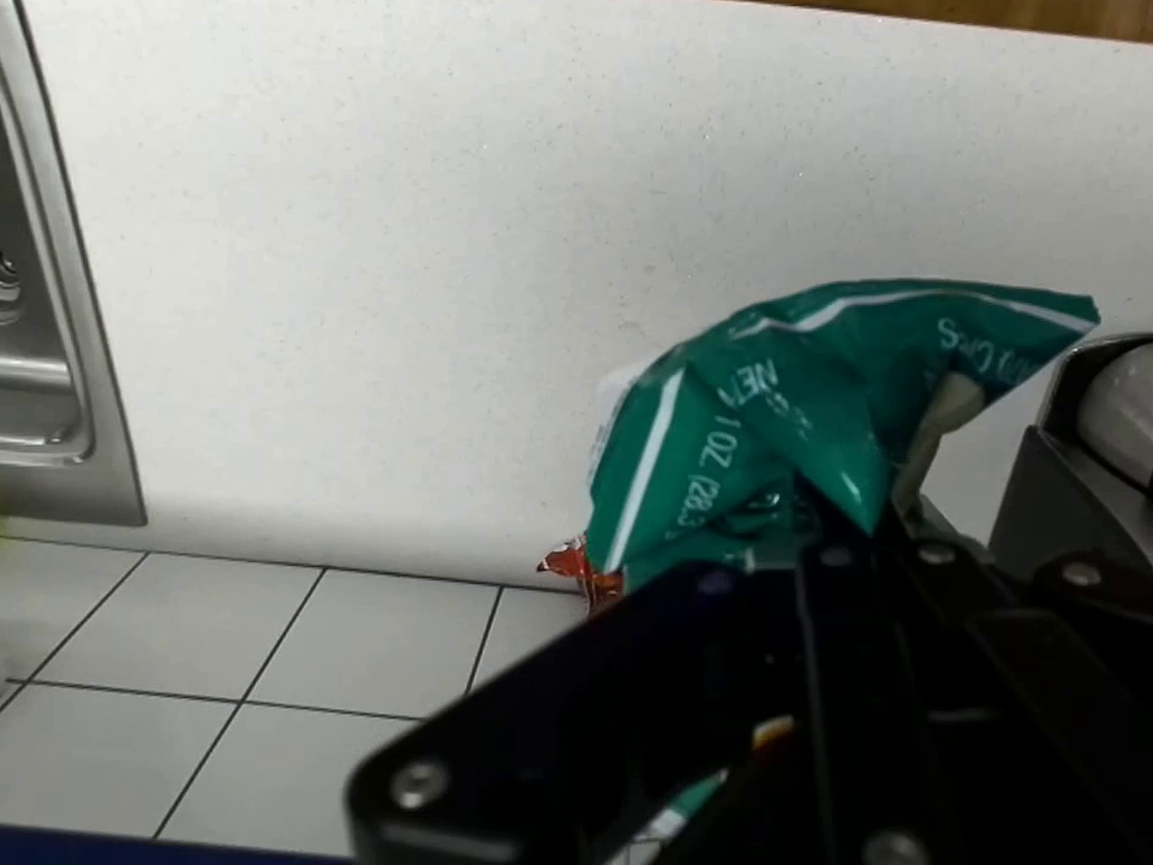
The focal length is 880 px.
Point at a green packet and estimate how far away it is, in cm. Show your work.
Position in the image: (783, 400)
Edges: (794, 294), (874, 526)
Size in the image = sqrt((874 - 794)^2 + (526 - 294)^2) = 245 px
Physical size: about 4.1 cm
Depth = focal length * physical size / size in the image = 880 * 4.1 / 245 = 14.7 cm
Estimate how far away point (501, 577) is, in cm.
97.3
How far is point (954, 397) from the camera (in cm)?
13.8
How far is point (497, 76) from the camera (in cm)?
73.2
